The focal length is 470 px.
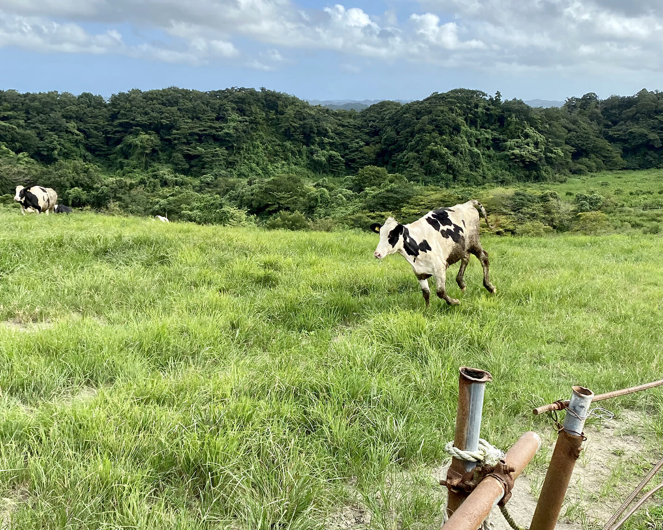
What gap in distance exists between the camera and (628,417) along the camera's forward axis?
3.67 meters

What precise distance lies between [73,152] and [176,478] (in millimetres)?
71585

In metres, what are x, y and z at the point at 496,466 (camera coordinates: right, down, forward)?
(0.40, 0.49, 1.13)

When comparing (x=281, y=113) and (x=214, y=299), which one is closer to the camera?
(x=214, y=299)

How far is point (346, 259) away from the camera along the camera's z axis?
8.85 metres

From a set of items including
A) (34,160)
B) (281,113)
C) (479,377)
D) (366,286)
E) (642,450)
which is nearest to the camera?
(479,377)

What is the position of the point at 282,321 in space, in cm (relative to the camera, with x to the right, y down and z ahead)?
(-54, 64, 519)

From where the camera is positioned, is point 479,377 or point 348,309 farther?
point 348,309

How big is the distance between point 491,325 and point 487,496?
4201 millimetres

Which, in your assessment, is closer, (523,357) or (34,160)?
(523,357)

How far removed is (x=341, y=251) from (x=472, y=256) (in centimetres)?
271

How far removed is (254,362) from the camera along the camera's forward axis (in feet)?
12.8

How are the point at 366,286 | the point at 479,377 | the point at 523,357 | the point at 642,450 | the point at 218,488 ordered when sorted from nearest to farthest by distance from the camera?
the point at 479,377 → the point at 218,488 → the point at 642,450 → the point at 523,357 → the point at 366,286

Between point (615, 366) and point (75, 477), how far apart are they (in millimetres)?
4341

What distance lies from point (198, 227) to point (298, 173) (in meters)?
52.5

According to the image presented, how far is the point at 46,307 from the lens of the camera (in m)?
5.10

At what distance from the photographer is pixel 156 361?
3.86 m

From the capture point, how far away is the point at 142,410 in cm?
289

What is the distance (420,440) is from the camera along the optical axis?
291 cm

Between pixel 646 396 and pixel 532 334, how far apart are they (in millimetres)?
1243

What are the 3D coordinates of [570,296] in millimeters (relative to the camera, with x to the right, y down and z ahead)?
(3249, 446, 6614)

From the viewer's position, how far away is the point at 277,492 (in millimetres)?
2330

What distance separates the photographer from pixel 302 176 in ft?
204
